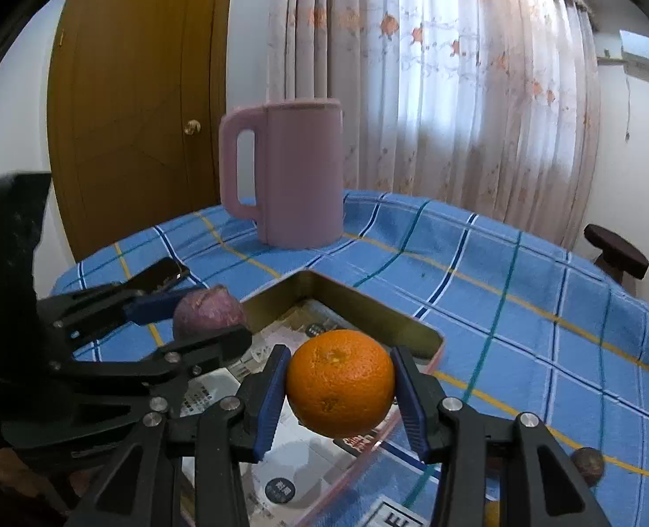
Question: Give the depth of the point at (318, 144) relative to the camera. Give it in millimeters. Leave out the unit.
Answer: 336

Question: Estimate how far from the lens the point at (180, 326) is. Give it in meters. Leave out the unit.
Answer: 0.131

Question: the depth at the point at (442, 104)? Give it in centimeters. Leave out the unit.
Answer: 95.6

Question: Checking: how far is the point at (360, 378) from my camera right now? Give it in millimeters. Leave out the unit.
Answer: 89

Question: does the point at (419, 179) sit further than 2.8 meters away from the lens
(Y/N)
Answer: N

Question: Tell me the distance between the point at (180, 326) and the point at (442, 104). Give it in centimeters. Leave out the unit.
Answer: 125.4

